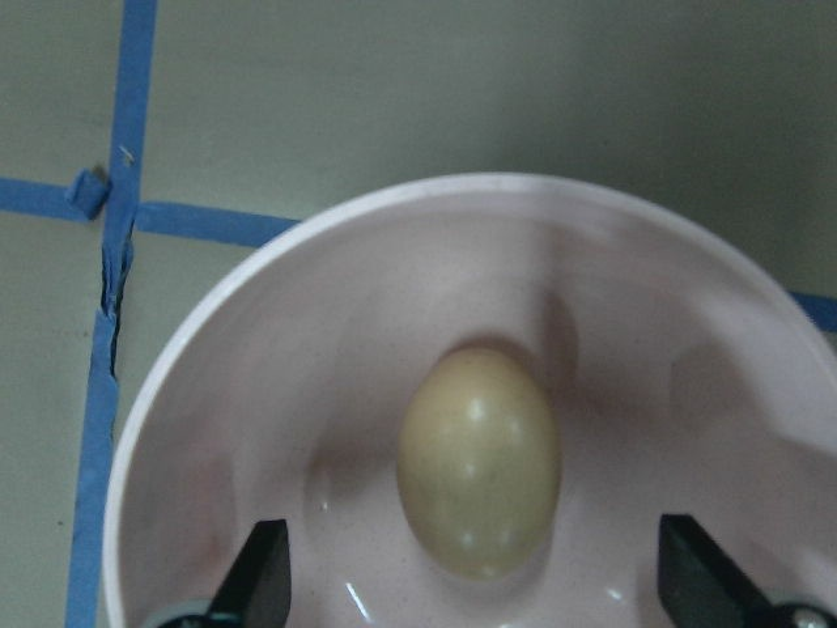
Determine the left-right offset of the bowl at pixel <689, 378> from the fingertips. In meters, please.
0.053 meters right

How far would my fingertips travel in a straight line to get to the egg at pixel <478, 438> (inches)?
about 1.2 inches

